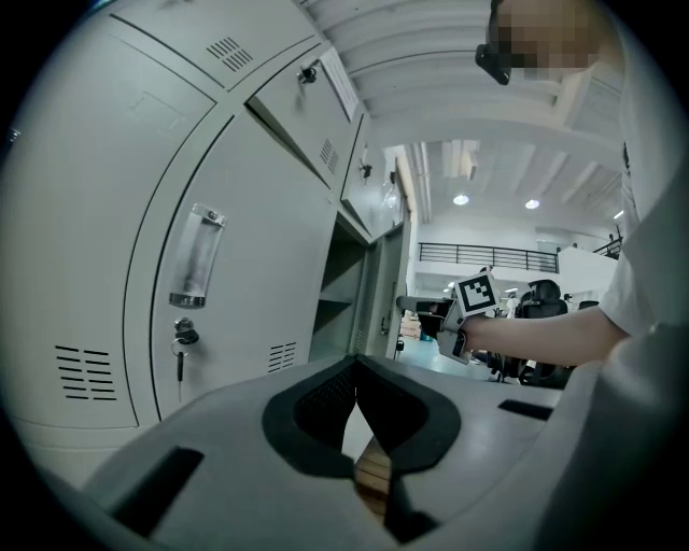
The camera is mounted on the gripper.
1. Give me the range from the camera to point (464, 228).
17.6 feet from the camera.
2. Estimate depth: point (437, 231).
That's 19.2 feet.
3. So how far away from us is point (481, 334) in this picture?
I'd say 0.8 feet.
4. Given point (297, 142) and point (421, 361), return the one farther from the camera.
It would be point (421, 361).
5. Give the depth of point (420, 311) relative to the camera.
Around 1.0 feet.
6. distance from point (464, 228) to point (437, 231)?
The distance is about 3.5 feet.
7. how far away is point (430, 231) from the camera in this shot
I'd estimate 19.6 feet.
